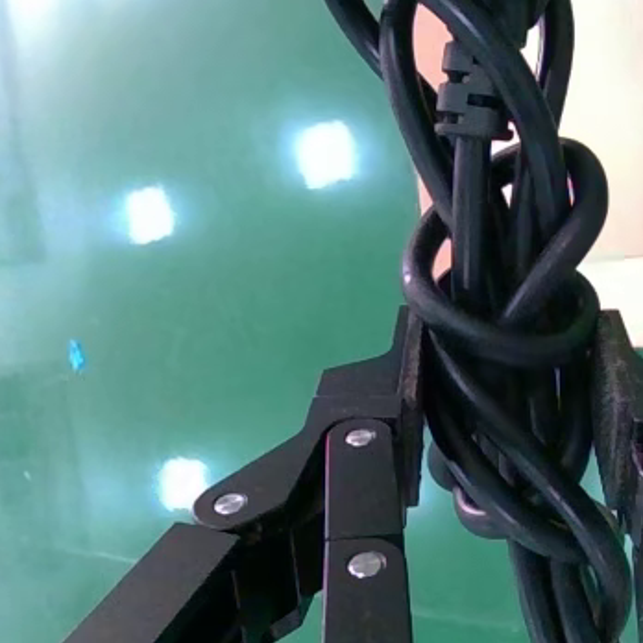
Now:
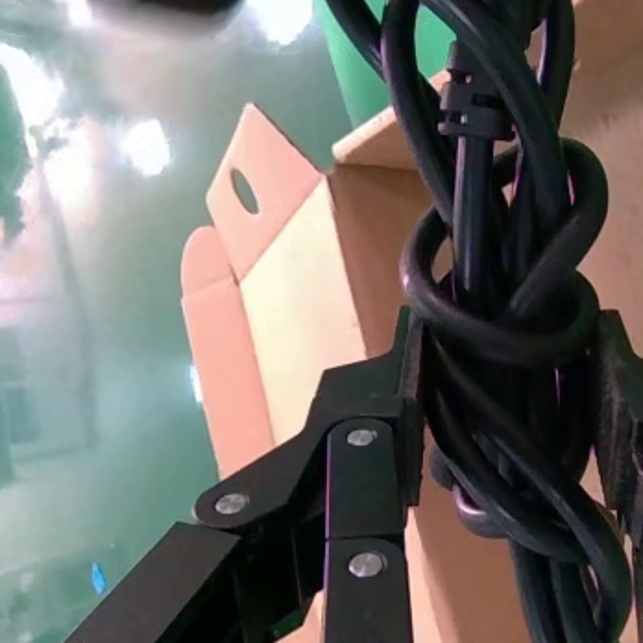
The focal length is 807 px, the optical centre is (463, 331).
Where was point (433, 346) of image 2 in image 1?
on the gripper
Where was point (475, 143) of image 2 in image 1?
moved
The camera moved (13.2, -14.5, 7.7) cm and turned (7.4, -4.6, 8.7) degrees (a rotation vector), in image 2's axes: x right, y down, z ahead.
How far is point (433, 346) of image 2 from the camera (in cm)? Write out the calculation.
In image 1: it moves with the camera, so can't triangulate
Estimated depth ≈ 15.4 cm
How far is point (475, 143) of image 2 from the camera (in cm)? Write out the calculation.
In image 1: it moved, so can't triangulate
Estimated depth ≈ 14.3 cm
